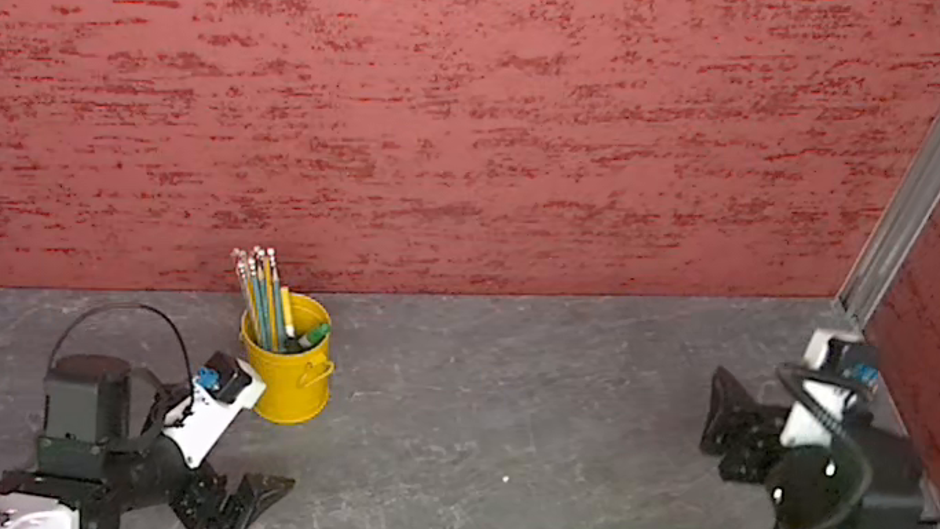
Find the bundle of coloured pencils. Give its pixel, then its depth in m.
(273, 314), 1.053 m
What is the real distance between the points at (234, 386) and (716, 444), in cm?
39.7
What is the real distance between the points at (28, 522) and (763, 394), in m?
0.862
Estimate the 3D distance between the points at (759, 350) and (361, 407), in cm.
48.8
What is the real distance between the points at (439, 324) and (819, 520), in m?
0.587
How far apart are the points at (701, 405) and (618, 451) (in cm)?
12.4
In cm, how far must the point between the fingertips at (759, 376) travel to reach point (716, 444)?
9.5
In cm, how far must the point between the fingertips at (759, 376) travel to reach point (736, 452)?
10.9
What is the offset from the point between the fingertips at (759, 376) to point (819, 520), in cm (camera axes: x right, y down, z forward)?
-3.0, 10.3, -17.2
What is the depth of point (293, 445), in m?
1.104
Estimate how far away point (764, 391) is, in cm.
115.3
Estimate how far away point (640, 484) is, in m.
1.072
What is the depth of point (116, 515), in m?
0.744
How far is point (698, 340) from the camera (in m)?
1.205
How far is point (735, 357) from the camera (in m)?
1.192
